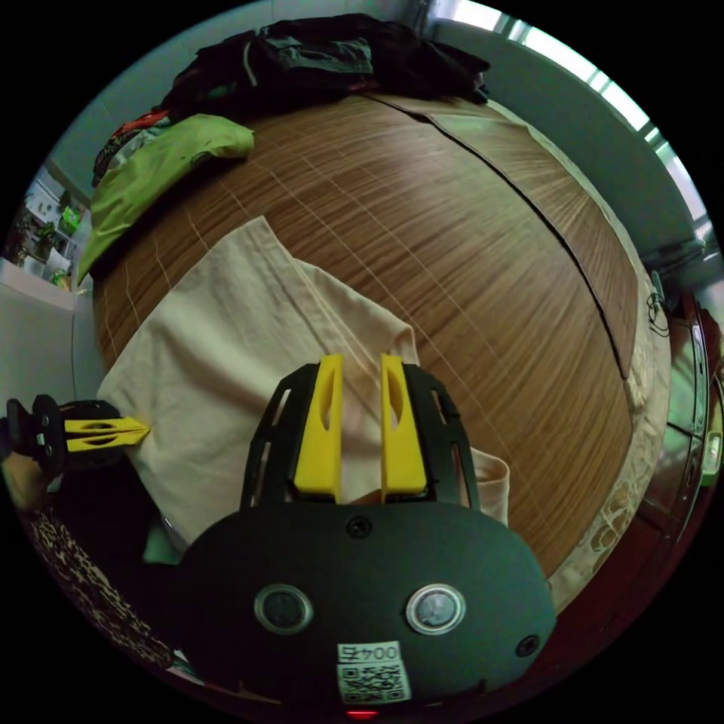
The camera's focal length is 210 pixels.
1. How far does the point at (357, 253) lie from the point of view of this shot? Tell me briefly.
Measured from the camera, the point at (357, 253) is 21.0 cm away.
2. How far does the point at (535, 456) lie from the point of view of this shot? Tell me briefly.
Measured from the camera, the point at (535, 456) is 21.1 cm away.
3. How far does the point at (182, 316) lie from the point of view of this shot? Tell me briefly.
Measured from the camera, the point at (182, 316) is 17.4 cm away.
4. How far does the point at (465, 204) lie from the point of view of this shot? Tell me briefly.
Measured from the camera, the point at (465, 204) is 23.1 cm away.
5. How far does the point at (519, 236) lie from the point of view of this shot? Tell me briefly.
Measured from the camera, the point at (519, 236) is 23.6 cm away.
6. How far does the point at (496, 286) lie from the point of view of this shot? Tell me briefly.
Measured from the camera, the point at (496, 286) is 22.3 cm away.
